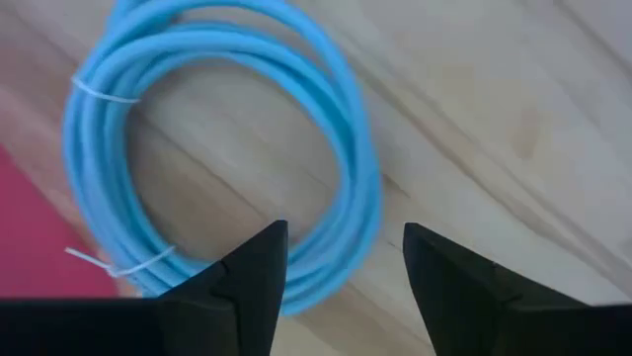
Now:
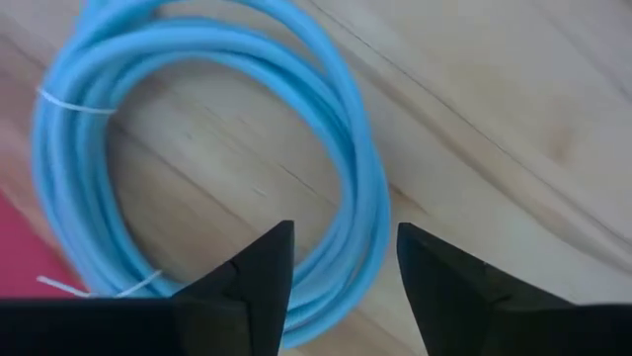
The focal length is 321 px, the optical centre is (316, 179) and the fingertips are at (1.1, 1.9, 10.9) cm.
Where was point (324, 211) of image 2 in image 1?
[323, 195]
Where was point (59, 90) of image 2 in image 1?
[92, 81]
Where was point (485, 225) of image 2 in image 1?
[461, 211]
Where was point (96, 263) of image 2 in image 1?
[119, 236]
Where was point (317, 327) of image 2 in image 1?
[314, 297]
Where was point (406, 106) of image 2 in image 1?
[397, 105]
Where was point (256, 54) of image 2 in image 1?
[266, 55]
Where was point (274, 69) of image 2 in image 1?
[283, 69]
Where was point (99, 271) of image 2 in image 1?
[121, 243]
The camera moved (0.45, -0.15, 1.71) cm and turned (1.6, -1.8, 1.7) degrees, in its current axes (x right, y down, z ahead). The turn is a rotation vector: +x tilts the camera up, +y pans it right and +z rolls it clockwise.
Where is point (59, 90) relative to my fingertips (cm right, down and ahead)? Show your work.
Match in image 1: (92, 81)
Lens distortion: small
Without the rotation = (92, 81) rotated by (-1.6, 1.8, -1.7) degrees = (106, 99)
Shift in x = 106 - 59 = 47 px
Pixels from centre = 106 - 316 = -210 px
Depth = (focal length * move right - pixels from centre * move ahead) / shift = (321 * 0.45 - (-210) * 1.71) / 47 = (144.45 - (-359.1)) / 47 = 503.55 / 47 = 10.7 cm
Right of the camera = (x - centre x) * depth / focal length = (59 - 316) * 10.7 / 321 = -8.6 cm
Down from the camera = (y - centre y) * depth / focal length = (90 - 179) * 10.7 / 321 = -3.0 cm
Offset = (right, down, depth) - fingertips = (-8.6, -3.0, 10.7) - (1.1, 1.9, 10.9) = (-9.7, -4.9, -0.2) cm
Between the fingers? no
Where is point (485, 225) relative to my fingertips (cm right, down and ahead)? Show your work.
Match in image 1: (461, 211)
Lens distortion: small
Without the rotation = (461, 211) rotated by (-1.6, 1.8, -1.7) degrees = (475, 216)
Shift in x = 475 - 485 = -10 px
Pixels from centre = 475 - 316 = 159 px
Depth = (focal length * move right - pixels from centre * move ahead) / shift = (321 * 0.45 - 159 * 1.71) / (-10) = (144.45 - 271.89) / (-10) = -127.44 / (-10) = 12.7 cm
Right of the camera = (x - centre x) * depth / focal length = (485 - 316) * 12.7 / 321 = 6.7 cm
Down from the camera = (y - centre y) * depth / focal length = (225 - 179) * 12.7 / 321 = 1.8 cm
Offset = (right, down, depth) - fingertips = (6.7, 1.8, 12.7) - (1.1, 1.9, 10.9) = (5.6, -0.1, 1.8) cm
Between the fingers? no
